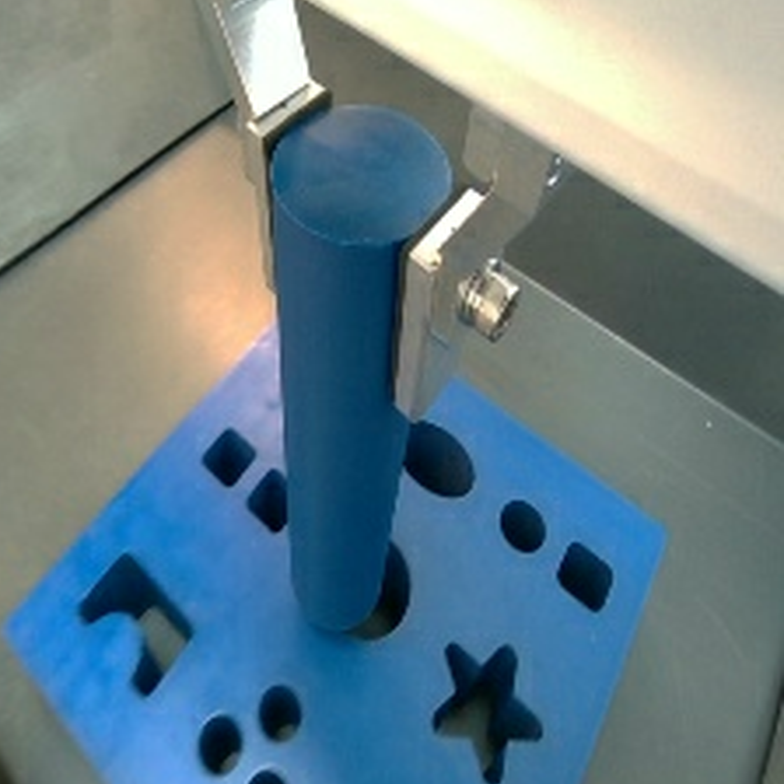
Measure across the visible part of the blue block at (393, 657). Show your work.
Real span ≈ 24.7 cm
Edge pixels: (75, 543), (595, 730)
Span in pixels = √((595 − 75)² + (730 − 543)²) = 553 px
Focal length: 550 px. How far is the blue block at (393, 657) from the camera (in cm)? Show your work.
Distance from the camera = focal length × real span ÷ span in pixels = 550 × 24.7 ÷ 553 = 24.6 cm
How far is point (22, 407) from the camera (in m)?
0.371
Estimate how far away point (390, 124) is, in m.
0.129
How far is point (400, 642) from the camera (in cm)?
24.6
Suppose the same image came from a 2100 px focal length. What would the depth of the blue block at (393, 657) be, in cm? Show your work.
Distance from the camera = focal length × real span ÷ span in pixels = 2100 × 24.7 ÷ 553 = 93.8 cm
